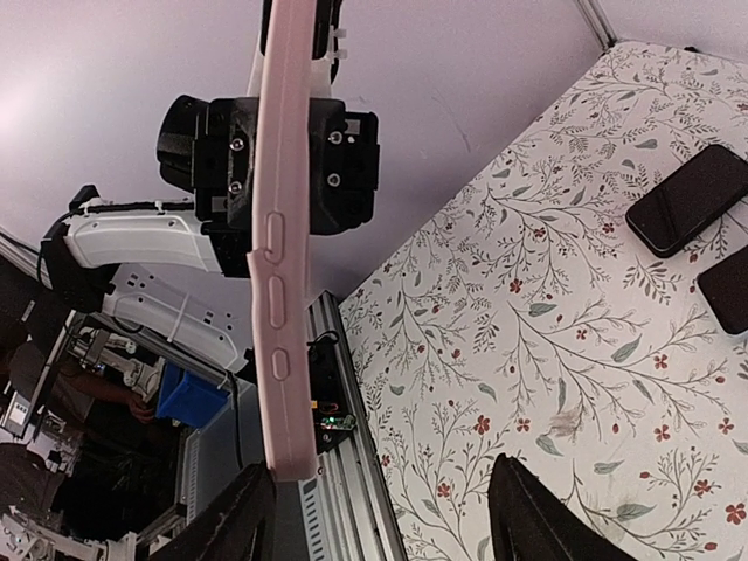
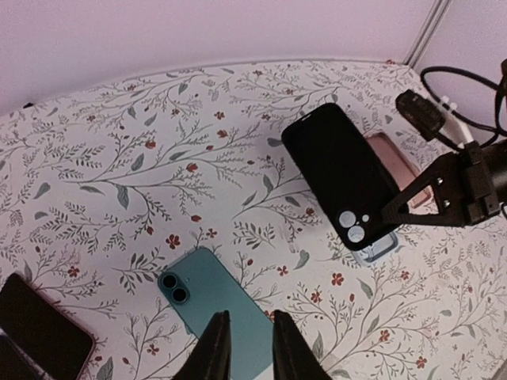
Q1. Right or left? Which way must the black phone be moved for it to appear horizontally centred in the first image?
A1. left

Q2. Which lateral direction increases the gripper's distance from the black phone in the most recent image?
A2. left

